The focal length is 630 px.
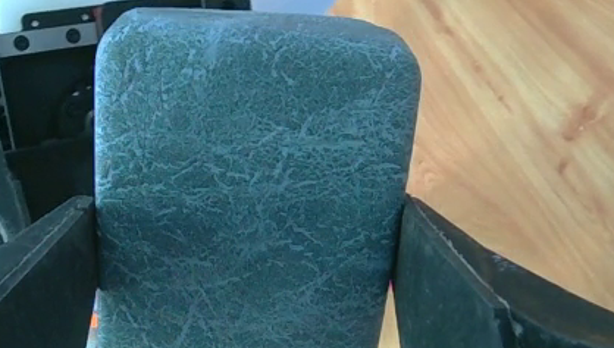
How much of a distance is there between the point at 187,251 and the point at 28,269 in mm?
43

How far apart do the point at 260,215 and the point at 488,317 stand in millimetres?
59

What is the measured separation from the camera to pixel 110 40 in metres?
0.119

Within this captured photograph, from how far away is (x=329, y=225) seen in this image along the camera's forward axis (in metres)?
0.131

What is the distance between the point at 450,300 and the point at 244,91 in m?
0.053

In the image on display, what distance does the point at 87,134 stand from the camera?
9.62 inches

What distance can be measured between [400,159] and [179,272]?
5.2 cm

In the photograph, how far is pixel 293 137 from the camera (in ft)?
0.404

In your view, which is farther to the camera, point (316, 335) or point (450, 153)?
point (450, 153)

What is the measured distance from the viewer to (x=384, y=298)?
0.137m

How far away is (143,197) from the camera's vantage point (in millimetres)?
128

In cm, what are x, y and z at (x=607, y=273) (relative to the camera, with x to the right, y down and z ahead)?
(16.8, 5.6, 37.8)

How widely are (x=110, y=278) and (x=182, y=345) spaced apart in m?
0.022

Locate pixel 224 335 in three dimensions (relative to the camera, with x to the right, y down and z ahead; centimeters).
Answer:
(-1.8, 3.5, 13.9)

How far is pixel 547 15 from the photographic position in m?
0.459

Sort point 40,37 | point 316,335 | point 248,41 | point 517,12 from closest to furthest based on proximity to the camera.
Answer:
point 248,41 < point 316,335 < point 40,37 < point 517,12

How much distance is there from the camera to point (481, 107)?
1.588 ft

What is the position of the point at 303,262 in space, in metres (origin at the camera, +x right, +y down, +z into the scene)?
(-0.001, 0.018, 0.134)

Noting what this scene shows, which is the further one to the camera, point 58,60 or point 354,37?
point 58,60

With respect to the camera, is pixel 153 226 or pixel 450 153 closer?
pixel 153 226

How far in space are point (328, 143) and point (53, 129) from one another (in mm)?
158

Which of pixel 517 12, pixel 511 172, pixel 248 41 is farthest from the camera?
pixel 517 12

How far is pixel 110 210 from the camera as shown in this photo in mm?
129
